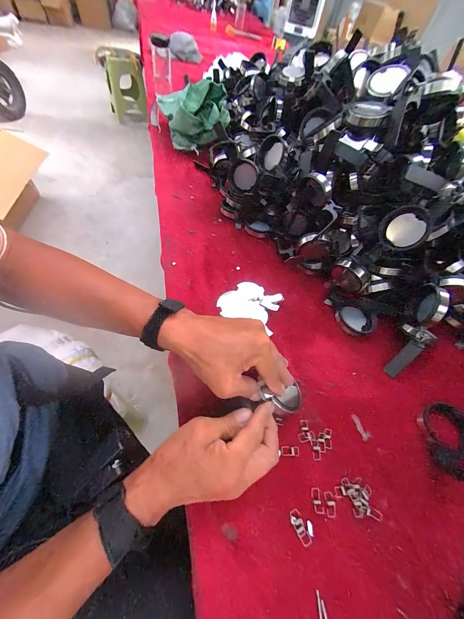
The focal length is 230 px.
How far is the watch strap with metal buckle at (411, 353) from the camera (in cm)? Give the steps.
Edges: (384, 372), (430, 331)
Real size ≈ 10.3 cm
Size in the image = sqrt((430 - 384)^2 + (372 - 331)^2) = 62 px
Depth = focal length * real size / size in the image = 230 * 10.3 / 62 = 38.2 cm
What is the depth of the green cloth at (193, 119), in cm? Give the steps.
Edges: (159, 111), (224, 87)
Real size ≈ 19.7 cm
Size in the image = sqrt((224 - 159)^2 + (111 - 87)^2) = 69 px
Depth = focal length * real size / size in the image = 230 * 19.7 / 69 = 65.7 cm
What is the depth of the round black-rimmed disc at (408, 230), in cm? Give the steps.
Edges: (379, 228), (430, 228)
Real size ≈ 8.6 cm
Size in the image = 430 - 379 = 51 px
Depth = focal length * real size / size in the image = 230 * 8.6 / 51 = 38.8 cm
